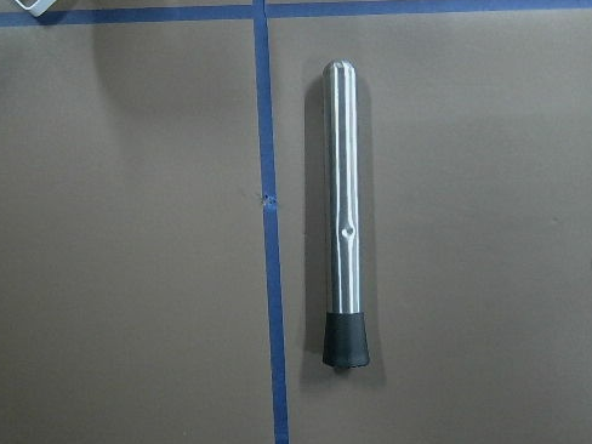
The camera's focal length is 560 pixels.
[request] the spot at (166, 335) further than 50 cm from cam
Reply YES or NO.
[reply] NO
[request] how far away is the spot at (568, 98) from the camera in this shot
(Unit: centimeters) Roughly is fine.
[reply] approximately 41 cm
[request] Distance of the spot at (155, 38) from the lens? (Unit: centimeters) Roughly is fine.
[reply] approximately 39 cm
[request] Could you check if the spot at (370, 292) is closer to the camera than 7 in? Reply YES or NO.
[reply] NO
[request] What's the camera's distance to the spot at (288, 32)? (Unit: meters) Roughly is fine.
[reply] approximately 0.40 m
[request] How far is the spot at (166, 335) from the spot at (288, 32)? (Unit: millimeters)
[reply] approximately 229 mm
